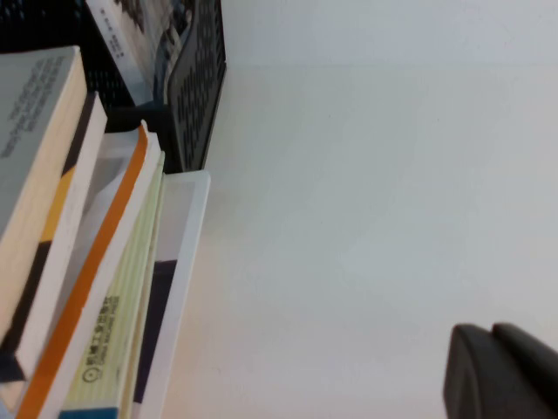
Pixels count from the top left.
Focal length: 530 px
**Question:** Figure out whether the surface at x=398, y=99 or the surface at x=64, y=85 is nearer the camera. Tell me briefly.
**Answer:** the surface at x=64, y=85

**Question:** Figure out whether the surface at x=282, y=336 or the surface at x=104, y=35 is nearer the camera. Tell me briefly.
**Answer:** the surface at x=282, y=336

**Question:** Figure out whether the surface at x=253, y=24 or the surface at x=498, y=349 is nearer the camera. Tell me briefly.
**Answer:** the surface at x=498, y=349

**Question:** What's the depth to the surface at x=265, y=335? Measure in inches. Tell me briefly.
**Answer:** 11.9 inches or so.

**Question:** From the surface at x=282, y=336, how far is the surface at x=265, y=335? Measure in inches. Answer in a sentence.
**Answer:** I'd say 0.4 inches.

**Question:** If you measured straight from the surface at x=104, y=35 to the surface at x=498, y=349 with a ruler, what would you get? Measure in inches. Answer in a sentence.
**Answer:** It comes to 12.9 inches.

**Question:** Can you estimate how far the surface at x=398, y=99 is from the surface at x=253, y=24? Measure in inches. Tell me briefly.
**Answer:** Roughly 6.5 inches in a straight line.

